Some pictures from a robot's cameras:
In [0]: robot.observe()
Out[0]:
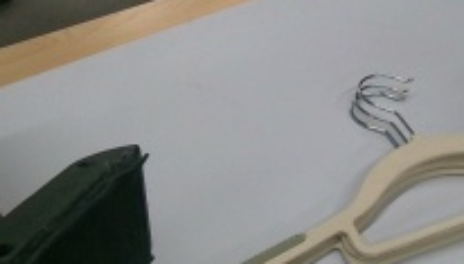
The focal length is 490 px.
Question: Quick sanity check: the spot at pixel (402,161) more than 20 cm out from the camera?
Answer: yes

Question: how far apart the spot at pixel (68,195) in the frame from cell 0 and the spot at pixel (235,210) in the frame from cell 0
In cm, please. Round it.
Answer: 24

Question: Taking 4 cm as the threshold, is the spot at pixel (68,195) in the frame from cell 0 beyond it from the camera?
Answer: yes

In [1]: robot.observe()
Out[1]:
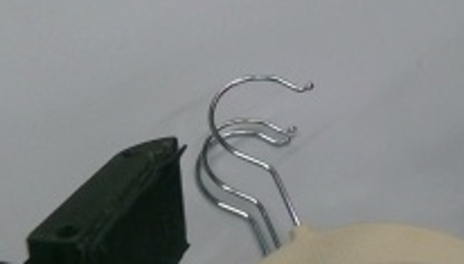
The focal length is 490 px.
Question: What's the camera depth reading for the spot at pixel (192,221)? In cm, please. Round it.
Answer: 23

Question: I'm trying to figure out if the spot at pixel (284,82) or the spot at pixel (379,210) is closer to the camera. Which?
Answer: spot at pixel (379,210)

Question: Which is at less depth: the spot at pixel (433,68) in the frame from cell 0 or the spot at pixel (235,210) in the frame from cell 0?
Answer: spot at pixel (235,210) in the frame from cell 0

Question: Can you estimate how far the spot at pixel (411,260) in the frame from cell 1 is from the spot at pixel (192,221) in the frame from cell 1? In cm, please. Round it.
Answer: 10

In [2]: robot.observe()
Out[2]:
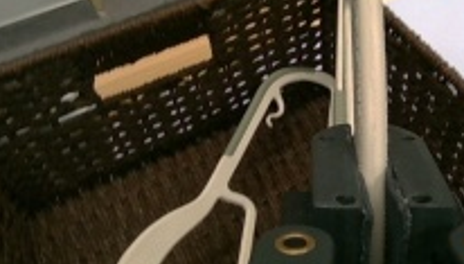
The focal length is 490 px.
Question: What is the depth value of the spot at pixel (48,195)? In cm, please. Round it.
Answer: 37

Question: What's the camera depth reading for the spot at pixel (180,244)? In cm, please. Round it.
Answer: 34

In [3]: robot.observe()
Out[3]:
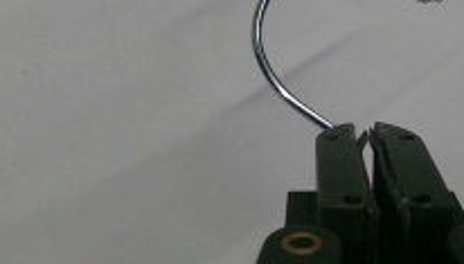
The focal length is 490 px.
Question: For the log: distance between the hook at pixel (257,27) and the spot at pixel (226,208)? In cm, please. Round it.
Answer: 6

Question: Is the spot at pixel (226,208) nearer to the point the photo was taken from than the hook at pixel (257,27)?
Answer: yes

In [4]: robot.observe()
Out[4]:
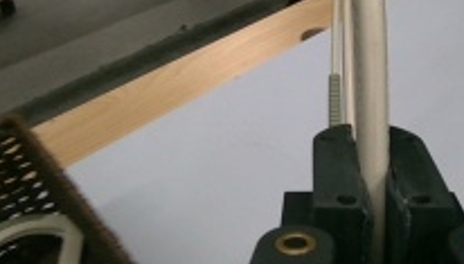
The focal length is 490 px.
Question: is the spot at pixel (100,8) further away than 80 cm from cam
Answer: yes

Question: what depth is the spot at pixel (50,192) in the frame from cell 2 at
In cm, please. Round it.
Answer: 37

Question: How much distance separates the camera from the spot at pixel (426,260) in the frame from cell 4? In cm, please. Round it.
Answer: 8

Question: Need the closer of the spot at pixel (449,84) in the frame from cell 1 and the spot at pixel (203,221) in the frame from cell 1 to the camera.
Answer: spot at pixel (203,221) in the frame from cell 1

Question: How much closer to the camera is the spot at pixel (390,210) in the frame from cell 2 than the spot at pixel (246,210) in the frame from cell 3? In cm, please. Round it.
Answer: 5

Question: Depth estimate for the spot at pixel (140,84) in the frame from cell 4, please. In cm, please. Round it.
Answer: 58

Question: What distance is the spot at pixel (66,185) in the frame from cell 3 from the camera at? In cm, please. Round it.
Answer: 14

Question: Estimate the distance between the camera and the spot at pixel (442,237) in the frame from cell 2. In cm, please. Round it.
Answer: 7

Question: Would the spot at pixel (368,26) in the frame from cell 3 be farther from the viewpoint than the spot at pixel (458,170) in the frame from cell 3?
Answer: yes

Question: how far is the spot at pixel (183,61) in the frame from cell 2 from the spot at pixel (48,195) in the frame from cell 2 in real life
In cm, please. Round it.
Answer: 17

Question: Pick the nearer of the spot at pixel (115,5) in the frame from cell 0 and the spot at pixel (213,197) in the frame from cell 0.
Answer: spot at pixel (213,197) in the frame from cell 0

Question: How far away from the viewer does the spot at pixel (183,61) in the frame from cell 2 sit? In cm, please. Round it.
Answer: 47

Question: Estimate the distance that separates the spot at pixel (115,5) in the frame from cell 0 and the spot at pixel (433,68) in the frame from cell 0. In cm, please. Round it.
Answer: 154

